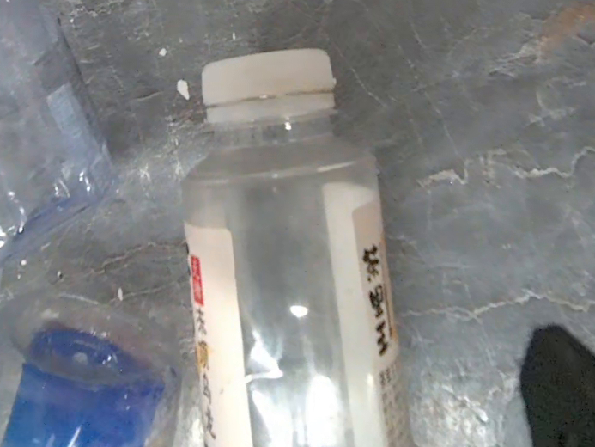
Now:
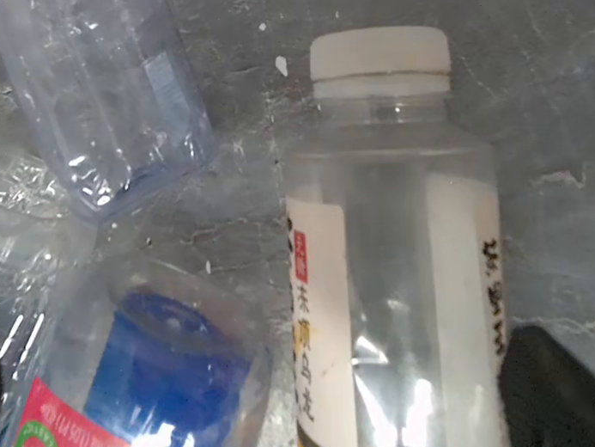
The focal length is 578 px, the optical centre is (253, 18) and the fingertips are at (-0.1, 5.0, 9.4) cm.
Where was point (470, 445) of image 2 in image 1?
[370, 437]
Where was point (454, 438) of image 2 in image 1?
[359, 432]
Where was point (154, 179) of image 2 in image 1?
[50, 217]
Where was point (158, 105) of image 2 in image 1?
[62, 137]
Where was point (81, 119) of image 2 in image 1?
out of view
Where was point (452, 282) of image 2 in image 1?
[344, 289]
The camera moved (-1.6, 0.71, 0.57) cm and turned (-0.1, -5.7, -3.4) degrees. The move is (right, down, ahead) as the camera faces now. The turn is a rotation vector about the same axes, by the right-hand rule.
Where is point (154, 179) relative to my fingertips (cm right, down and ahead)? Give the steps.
Same point in image 1: (50, 217)
Lens distortion: small
Without the rotation = (50, 217) rotated by (0.1, 5.7, 3.4) degrees = (102, 200)
Parallax in x = 102 - 154 = -52 px
Pixels from centre = 102 - 253 = -151 px
Depth = (focal length * move right - pixels from centre * move ahead) / parallax = (578 * (-1.6) - (-151) * 0.57) / (-52) = (-924.8 - (-86.07)) / (-52) = -838.73 / (-52) = 16.1 cm
Right of the camera ~ -2.7 cm
Down from the camera ~ 4.2 cm
Offset = (right, down, depth) - fingertips = (-2.7, 4.2, 16.1) - (-0.1, 5.0, 9.4) = (-2.6, -0.8, 6.7) cm
Is that point where the fingertips would close? no
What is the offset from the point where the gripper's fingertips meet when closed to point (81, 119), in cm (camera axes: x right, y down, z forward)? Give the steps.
Same point in image 1: out of view, so can't triangulate
Depth by eye ~ 16.6 cm
Right of the camera ~ -4.9 cm
Down from the camera ~ 2.7 cm
Offset = (right, down, depth) - fingertips = (-4.9, 2.7, 16.6) - (-0.1, 5.0, 9.4) = (-4.8, -2.3, 7.2) cm
Is that point where the fingertips would close? no
